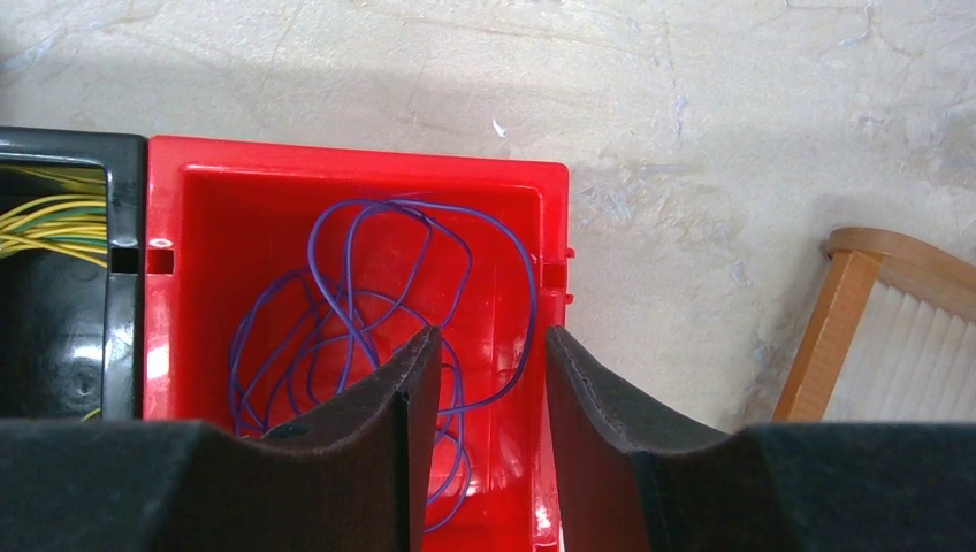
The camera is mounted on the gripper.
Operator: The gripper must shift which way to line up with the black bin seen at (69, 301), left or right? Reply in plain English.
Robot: With respect to the fingers, the black bin seen at (69, 301) is located on the left.
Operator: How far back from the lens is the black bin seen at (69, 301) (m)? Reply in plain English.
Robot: From where the picture was taken, the black bin seen at (69, 301) is about 0.201 metres away.
